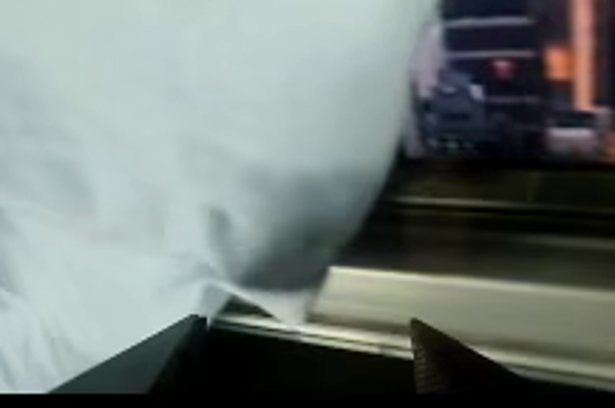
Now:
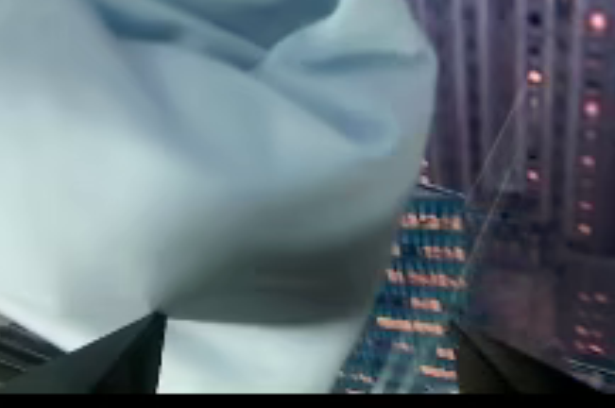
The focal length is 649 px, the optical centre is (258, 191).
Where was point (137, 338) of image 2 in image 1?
on the gripper
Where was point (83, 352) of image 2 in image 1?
on the gripper
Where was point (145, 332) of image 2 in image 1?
on the gripper
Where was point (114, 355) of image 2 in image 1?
on the gripper
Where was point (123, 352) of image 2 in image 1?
on the gripper
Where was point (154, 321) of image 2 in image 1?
on the gripper
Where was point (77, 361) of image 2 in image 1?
on the gripper
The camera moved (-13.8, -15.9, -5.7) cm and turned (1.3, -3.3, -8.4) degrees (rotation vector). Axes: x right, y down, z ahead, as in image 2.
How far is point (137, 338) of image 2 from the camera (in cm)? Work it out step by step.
In image 1: it moves with the camera, so can't triangulate
Estimated depth: about 14.3 cm
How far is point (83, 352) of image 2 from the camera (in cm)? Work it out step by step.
In image 1: it moves with the camera, so can't triangulate
Estimated depth: about 13.3 cm
